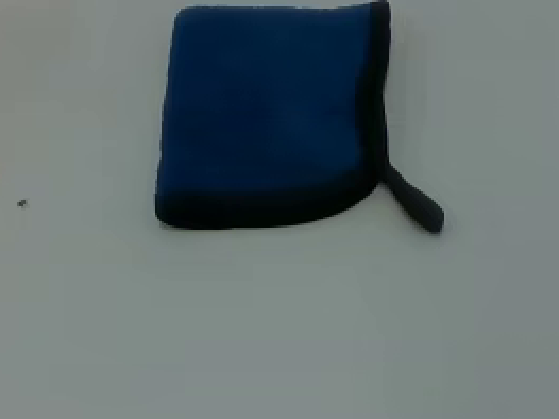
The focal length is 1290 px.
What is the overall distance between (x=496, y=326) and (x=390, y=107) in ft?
0.43

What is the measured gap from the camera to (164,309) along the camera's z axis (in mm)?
565

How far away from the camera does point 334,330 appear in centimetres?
55.1

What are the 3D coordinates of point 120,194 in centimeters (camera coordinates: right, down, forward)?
(-7.4, -0.7, 60.4)

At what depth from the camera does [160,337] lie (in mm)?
557

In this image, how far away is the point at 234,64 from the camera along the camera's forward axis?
24.63 inches

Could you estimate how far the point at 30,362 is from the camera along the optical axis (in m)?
0.56

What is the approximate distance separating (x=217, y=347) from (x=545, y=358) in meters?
0.14

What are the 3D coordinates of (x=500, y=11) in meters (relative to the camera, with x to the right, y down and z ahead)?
(0.110, -0.098, 0.651)

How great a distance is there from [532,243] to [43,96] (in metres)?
0.25

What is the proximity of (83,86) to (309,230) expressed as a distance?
14.4 centimetres

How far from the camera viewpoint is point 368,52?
2.052 ft

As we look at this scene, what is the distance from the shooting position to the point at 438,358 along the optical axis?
539mm

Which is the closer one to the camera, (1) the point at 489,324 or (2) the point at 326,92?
(1) the point at 489,324

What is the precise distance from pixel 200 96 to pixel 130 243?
8.0 cm

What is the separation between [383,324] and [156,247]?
111mm

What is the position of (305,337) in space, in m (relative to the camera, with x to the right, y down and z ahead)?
(0.011, 0.055, 0.551)

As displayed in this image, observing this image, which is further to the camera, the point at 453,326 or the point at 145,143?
the point at 145,143

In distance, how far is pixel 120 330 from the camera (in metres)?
0.56

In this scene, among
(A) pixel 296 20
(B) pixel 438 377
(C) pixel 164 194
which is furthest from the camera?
(A) pixel 296 20

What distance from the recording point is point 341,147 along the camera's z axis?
1.947 ft

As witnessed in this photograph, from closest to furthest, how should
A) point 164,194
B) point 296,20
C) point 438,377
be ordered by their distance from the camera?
point 438,377, point 164,194, point 296,20
